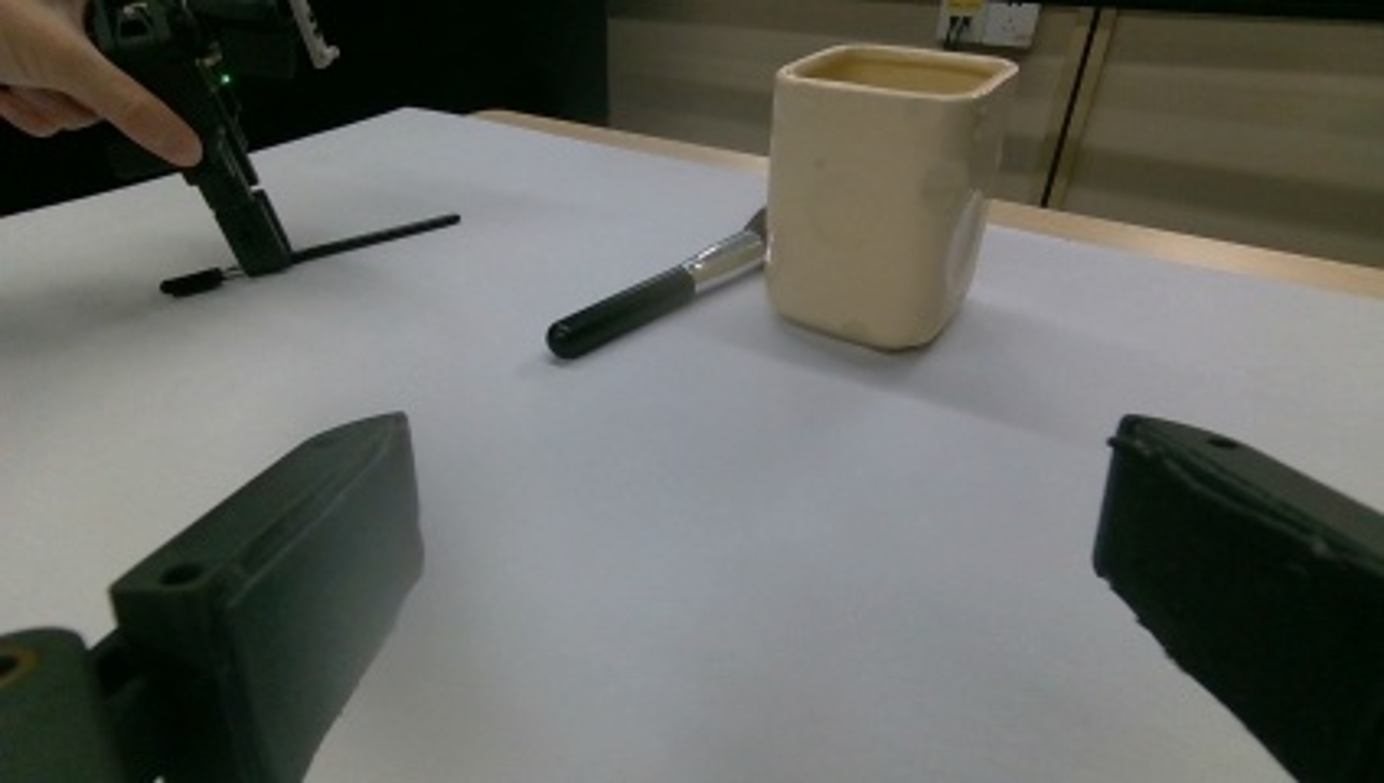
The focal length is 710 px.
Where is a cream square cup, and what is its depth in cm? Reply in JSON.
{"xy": [892, 112], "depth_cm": 25.2}
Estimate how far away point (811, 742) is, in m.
0.172
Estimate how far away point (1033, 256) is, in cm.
39.0
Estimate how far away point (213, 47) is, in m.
0.328
